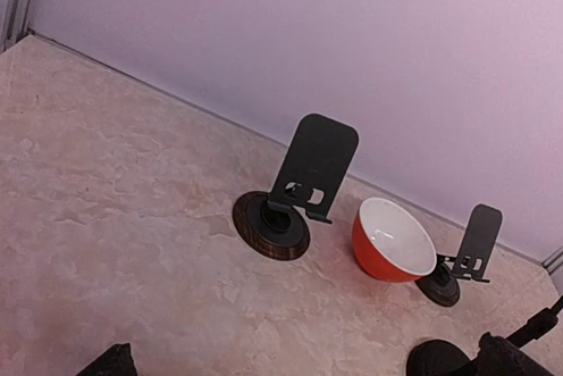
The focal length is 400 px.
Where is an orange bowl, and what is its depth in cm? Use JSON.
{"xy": [410, 253], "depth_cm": 48.1}
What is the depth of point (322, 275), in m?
0.415
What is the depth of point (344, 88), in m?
0.566
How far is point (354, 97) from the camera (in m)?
0.575
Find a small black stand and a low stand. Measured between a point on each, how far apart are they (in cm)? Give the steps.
Small black stand: at (269, 223), depth ≈ 41.8 cm
Low stand: at (440, 373), depth ≈ 37.2 cm
Gap in the image plane ≈ 24.2 cm
Depth gap = 41.8 − 37.2 = 4.6 cm
Distance = √(gap in the image plane² + depth gap²) = √(24.2² + 4.6²) = 24.6 cm
